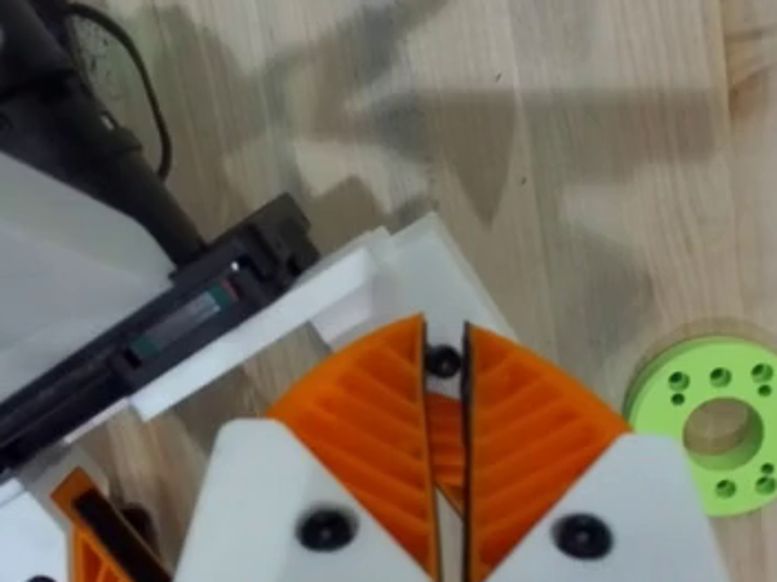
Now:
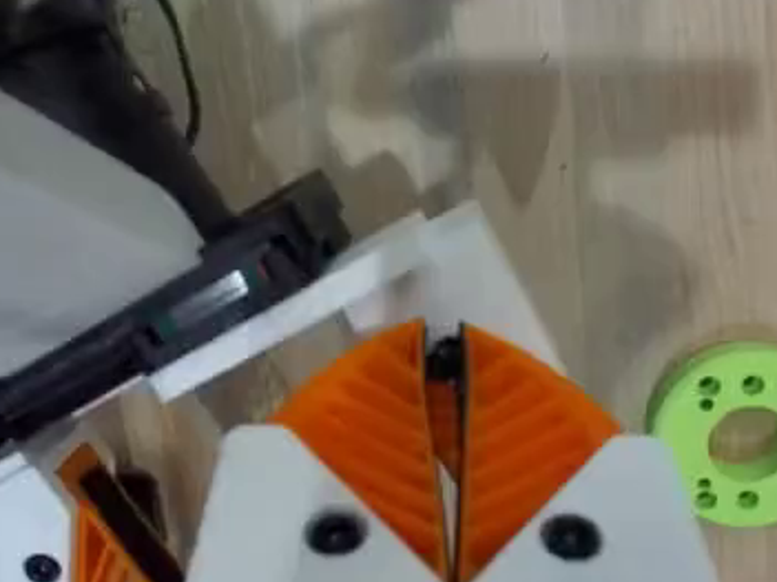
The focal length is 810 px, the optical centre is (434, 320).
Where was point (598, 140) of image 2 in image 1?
[554, 152]
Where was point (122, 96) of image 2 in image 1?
[93, 135]
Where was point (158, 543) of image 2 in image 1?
[154, 562]
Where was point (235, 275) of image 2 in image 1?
[206, 295]
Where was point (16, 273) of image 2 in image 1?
[2, 302]
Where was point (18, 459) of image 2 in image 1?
[13, 485]
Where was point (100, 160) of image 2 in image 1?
[75, 194]
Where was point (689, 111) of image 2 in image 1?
[638, 120]
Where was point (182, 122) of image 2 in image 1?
[153, 158]
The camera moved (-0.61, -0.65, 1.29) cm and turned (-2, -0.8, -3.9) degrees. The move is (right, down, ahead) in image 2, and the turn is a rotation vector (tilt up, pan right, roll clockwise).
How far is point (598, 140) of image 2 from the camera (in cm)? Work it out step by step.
In image 1: (554, 152)
Lens distortion: small
Corrected for the turn = (554, 152) rotated by (2, 0.8, 3.9) degrees = (579, 131)
Disparity in x = 579 - 598 = -19 px
Pixels from centre = 579 - 434 = 145 px
Depth = (focal length · move right - pixels from centre · move ahead) / disparity = (810 · (-0.61) - 145 · 1.29) / (-19) = (-494.1 - 187.05) / (-19) = -681.15 / (-19) = 35.9 cm
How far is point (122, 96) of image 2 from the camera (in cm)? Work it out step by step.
In image 1: (93, 135)
Lens distortion: small
Corrected for the turn = (93, 135) rotated by (2, 0.8, 3.9) degrees = (118, 84)
Disparity in y = 84 - 96 = -12 px
Pixels from centre = 84 - 320 = -236 px
Depth = (focal length · move down - pixels from centre · move ahead) / disparity = (810 · (-0.65) - (-236) · 1.29) / (-12) = (-526.5 - (-304.44)) / (-12) = -222.06 / (-12) = 18.5 cm
